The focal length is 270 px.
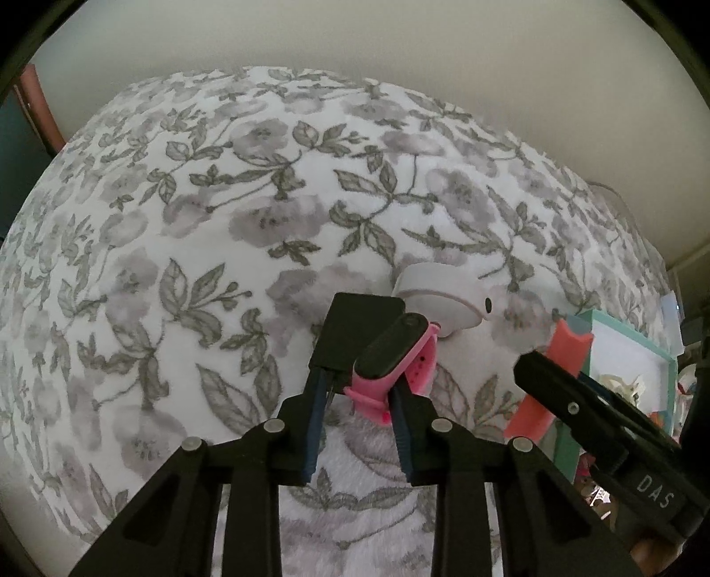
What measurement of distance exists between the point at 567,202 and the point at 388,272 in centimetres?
28.8

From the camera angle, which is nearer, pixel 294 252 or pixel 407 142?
pixel 294 252

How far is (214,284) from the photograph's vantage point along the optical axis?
176 mm

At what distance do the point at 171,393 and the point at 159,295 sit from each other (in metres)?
0.073

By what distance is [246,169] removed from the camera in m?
0.214

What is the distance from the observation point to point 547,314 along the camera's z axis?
199 mm

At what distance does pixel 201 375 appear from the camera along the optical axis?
0.155m

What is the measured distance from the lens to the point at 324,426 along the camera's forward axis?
0.510ft

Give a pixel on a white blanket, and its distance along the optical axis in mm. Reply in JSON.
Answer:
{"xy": [231, 231], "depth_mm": 190}

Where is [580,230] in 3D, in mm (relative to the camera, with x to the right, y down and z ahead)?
(283, -93, 243)

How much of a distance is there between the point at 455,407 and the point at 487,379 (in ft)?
0.108

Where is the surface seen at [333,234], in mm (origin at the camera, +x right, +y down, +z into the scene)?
(-16, -53, 198)

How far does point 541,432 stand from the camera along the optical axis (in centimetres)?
10.4

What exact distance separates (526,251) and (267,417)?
256 millimetres

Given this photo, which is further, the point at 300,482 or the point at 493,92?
the point at 493,92

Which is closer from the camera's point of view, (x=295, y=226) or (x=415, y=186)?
(x=295, y=226)

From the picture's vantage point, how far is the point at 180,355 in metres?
0.157

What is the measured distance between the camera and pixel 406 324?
0.384ft
